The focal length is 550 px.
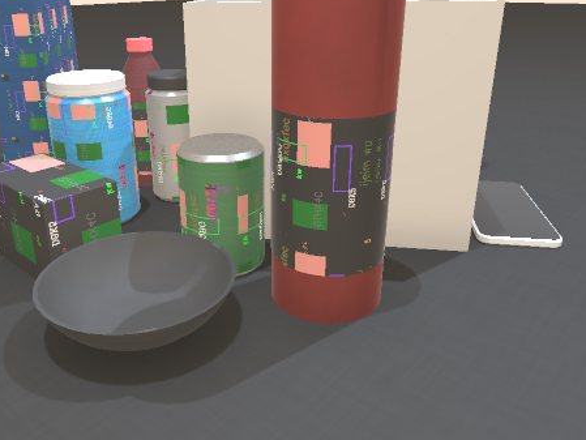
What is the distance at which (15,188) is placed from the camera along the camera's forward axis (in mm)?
431

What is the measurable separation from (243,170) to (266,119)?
0.08 m

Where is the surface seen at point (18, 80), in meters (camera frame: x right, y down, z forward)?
(-0.278, -0.141, 0.527)

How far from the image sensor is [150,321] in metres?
0.40

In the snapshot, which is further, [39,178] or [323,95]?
[39,178]

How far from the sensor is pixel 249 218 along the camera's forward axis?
0.45 meters

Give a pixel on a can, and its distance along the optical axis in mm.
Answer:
(225, 195), 432 mm

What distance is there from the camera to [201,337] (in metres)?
0.39

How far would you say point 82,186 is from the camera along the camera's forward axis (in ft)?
1.44

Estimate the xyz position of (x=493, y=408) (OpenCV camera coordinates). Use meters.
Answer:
(0.118, 0.111, 0.342)

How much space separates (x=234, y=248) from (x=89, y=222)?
0.12m

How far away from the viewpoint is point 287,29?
33.9cm

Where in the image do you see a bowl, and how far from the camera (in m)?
[135,289], 0.440 m

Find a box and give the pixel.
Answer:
(22, 31)

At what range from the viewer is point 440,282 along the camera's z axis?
18.55 inches

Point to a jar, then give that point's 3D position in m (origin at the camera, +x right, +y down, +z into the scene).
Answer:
(95, 128), at (-0.188, -0.087, 0.504)

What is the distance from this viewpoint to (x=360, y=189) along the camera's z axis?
1.224ft

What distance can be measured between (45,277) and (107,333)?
0.10 m

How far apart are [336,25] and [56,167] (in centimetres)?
29.4
